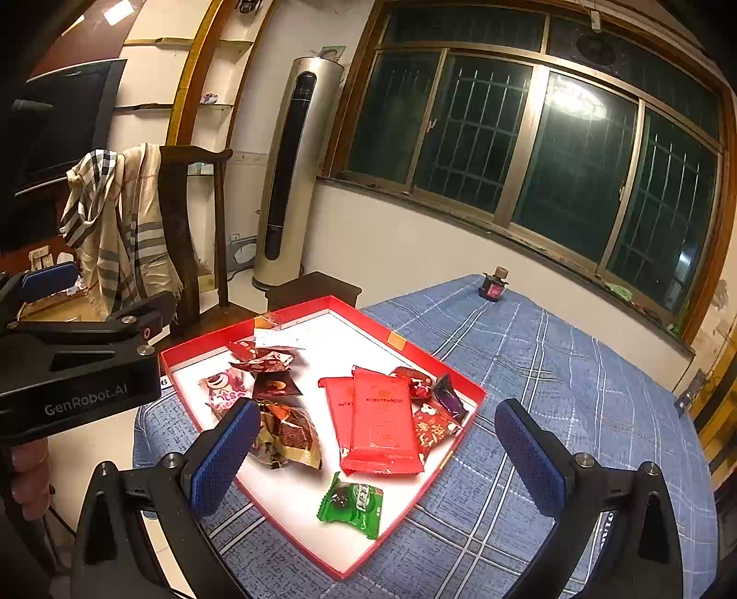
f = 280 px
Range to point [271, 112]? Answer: The depth is 1536 millimetres.
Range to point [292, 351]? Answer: The depth is 280 millimetres.
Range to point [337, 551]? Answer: The depth is 146 millimetres.
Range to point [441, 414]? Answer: The depth is 268 millimetres.
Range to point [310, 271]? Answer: The depth is 2266 millimetres.
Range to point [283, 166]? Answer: The depth is 1573 millimetres.
